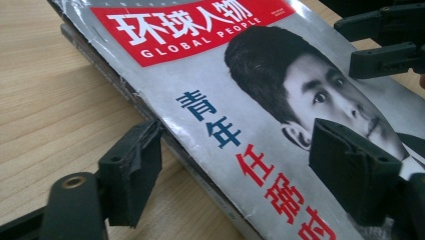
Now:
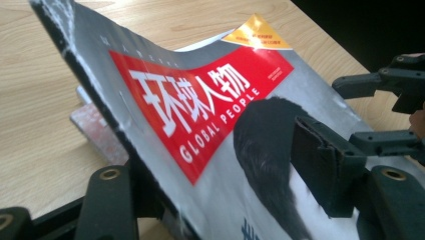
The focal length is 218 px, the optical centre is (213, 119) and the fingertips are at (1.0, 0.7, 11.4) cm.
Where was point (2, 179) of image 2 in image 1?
[1, 87]
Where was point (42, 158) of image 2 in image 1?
[39, 76]
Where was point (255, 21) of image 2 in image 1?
out of view
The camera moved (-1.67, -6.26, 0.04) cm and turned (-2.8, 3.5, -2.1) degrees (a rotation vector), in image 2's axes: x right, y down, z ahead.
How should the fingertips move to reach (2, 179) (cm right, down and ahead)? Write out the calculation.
In image 1: (1, 87)
Lens distortion: small
With the camera's turn undone = (1, 87) rotated by (2.8, -3.5, 2.1) degrees = (-27, 65)
Parallax in y = 65 − 179 = -114 px
Pixels from centre = 65 − 119 = -54 px
Depth = (focal length × move down − pixels from centre × move ahead) / parallax = (218 × (-6.26) − (-54) × 0.04) / (-114) = (-1364.68 − (-2.16)) / (-114) = -1362.52 / (-114) = 12.0 cm
Right of the camera = (x − centre x) × depth / focal length = (2 − 213) × 12.0 / 218 = -11.6 cm
Down from the camera = (y − centre y) × depth / focal length = (179 − 119) × 12.0 / 218 = 3.3 cm
Offset = (right, down, depth) − fingertips = (-11.6, 3.3, 12.0) − (1.0, 0.7, 11.4) = (-12.6, 2.6, 0.6) cm
Is that point where the fingertips would close? no
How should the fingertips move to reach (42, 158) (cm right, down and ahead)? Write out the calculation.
In image 1: (39, 76)
Lens distortion: small
With the camera's turn undone = (39, 76) rotated by (2.8, -3.5, 2.1) degrees = (16, 55)
Parallax in y = 55 − 158 = -103 px
Pixels from centre = 55 − 119 = -64 px
Depth = (focal length × move down − pixels from centre × move ahead) / parallax = (218 × (-6.26) − (-64) × 0.04) / (-103) = (-1364.68 − (-2.56)) / (-103) = -1362.12 / (-103) = 13.2 cm
Right of the camera = (x − centre x) × depth / focal length = (42 − 213) × 13.2 / 218 = -10.4 cm
Down from the camera = (y − centre y) × depth / focal length = (158 − 119) × 13.2 / 218 = 2.4 cm
Offset = (right, down, depth) − fingertips = (-10.4, 2.4, 13.2) − (1.0, 0.7, 11.4) = (-11.4, 1.7, 1.8) cm
Is that point where the fingertips would close? no
